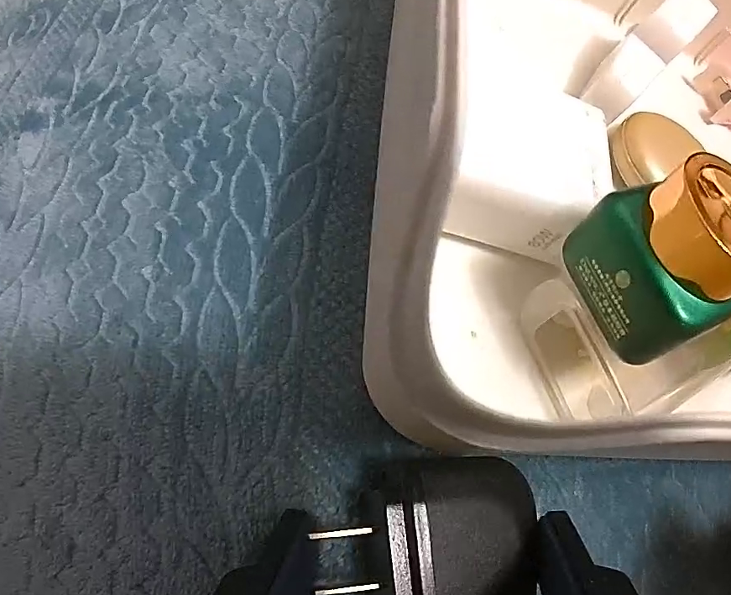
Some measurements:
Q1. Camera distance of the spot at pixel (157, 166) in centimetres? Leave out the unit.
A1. 14.1

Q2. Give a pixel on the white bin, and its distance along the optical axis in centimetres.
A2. (421, 250), 6.3 centimetres

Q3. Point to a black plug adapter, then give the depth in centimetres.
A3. (459, 587), 9.3 centimetres

